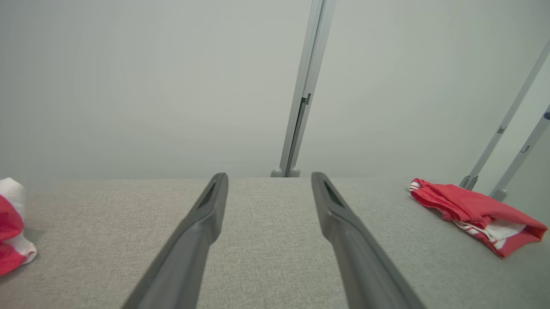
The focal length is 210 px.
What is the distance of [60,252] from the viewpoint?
206mm

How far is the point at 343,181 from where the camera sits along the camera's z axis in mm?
466

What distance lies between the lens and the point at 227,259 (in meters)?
0.228

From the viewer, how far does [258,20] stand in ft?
1.690

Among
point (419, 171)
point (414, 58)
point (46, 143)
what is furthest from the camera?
point (419, 171)

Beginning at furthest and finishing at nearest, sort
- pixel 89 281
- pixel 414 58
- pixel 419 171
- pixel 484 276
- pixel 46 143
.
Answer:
pixel 419 171
pixel 414 58
pixel 46 143
pixel 484 276
pixel 89 281

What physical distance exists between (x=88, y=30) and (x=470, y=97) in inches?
49.62

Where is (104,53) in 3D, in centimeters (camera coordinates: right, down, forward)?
(-38.7, -25.3, 45.8)

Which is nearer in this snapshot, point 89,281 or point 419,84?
point 89,281

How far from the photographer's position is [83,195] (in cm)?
29.9

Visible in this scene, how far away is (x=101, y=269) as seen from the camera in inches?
7.79

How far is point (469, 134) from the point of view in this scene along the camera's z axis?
92.7 cm

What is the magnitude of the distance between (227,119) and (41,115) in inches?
17.42

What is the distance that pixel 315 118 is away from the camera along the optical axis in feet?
2.278

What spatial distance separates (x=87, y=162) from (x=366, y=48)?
86.1 centimetres

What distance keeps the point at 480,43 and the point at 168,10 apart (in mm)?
1016

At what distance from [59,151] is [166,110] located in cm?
29.3

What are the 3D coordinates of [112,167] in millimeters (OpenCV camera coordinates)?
(-455, 7, 579)

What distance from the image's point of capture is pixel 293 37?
555 millimetres

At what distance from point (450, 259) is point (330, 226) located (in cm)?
31.6

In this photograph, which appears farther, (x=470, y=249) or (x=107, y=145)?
(x=107, y=145)

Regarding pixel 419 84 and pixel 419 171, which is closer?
pixel 419 84

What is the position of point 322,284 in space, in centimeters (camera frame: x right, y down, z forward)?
(5.0, 12.5, 21.8)
